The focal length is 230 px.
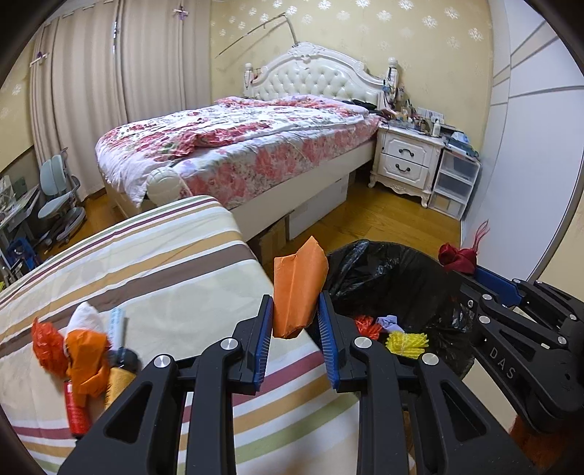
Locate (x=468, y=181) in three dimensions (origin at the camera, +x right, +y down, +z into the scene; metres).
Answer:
(1.334, -0.493, 1.285)

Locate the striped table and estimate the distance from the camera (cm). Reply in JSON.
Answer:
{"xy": [164, 270], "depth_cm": 22.0}

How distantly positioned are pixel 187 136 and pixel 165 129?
68.3cm

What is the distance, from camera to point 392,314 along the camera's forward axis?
375 millimetres

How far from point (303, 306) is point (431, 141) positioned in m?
1.73

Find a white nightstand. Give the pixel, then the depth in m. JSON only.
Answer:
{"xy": [409, 164], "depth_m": 1.494}

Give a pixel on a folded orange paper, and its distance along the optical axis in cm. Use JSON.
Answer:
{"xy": [298, 285], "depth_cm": 12.0}

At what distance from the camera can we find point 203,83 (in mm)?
2318

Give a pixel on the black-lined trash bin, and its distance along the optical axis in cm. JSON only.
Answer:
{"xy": [398, 278], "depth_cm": 36.4}

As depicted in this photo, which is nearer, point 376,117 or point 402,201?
point 376,117

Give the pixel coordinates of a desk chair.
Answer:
[58,205]

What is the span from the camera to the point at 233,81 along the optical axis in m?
2.47

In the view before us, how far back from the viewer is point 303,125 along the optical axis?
0.94 meters

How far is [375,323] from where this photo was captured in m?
0.37

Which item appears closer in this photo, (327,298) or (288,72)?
(327,298)

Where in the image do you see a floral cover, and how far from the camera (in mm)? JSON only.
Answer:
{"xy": [237, 146], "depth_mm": 671}

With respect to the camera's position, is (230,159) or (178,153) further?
(230,159)

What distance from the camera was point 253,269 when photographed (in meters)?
0.23

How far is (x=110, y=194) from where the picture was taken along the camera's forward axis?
1.60 meters

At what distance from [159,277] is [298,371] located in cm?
17.3

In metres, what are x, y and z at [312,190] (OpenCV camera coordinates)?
(0.093, -0.286, 1.147)

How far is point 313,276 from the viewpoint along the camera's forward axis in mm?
121

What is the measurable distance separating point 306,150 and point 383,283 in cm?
75.4
